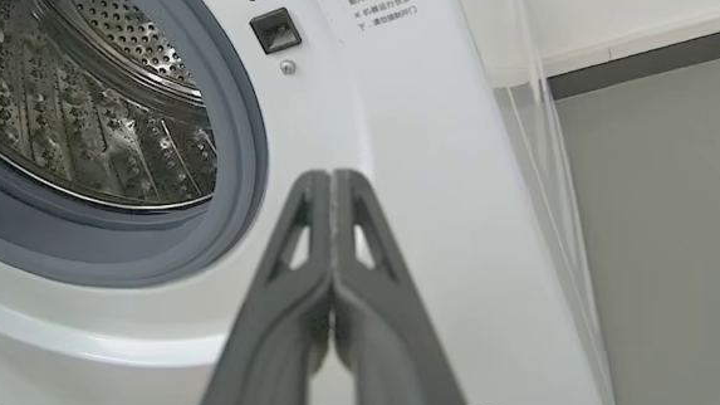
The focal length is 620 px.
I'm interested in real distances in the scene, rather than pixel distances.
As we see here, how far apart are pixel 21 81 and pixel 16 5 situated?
0.107 metres

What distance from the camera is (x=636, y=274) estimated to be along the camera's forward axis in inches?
27.96

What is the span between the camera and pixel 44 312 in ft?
1.842

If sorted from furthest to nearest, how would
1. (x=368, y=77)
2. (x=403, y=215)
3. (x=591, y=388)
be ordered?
(x=591, y=388), (x=403, y=215), (x=368, y=77)

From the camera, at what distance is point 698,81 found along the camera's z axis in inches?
35.23

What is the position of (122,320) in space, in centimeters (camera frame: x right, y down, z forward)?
(-21.3, 10.4, 54.9)

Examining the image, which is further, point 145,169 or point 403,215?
point 145,169

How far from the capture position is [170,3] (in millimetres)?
322

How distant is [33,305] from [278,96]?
1.171 ft

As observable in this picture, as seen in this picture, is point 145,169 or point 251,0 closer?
point 251,0

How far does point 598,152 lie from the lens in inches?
34.50

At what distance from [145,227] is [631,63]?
75.3 centimetres

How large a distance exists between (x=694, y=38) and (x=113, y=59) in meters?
0.825

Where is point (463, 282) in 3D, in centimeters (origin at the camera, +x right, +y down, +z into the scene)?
(6.6, 5.1, 41.3)

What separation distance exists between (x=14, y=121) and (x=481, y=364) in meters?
0.592

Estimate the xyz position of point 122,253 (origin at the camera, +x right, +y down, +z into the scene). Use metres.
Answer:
(-0.199, 0.042, 0.510)

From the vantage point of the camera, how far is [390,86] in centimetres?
31.8

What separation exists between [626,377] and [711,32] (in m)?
0.527

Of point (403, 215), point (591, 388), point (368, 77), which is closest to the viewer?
point (368, 77)

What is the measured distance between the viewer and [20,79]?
72.6 cm

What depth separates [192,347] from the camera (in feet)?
1.782

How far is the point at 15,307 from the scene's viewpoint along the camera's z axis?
0.563m

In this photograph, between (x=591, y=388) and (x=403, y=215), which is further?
(x=591, y=388)
